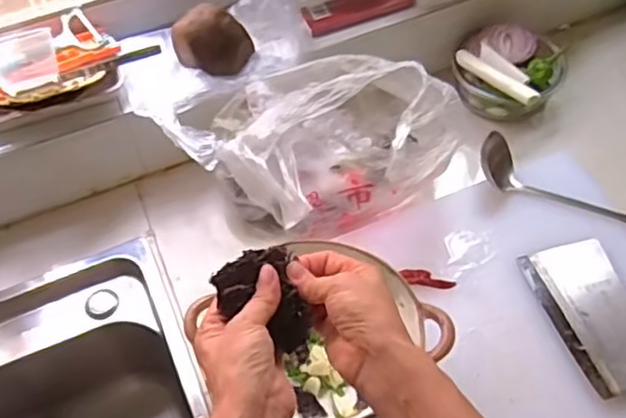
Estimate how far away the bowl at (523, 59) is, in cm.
84.2
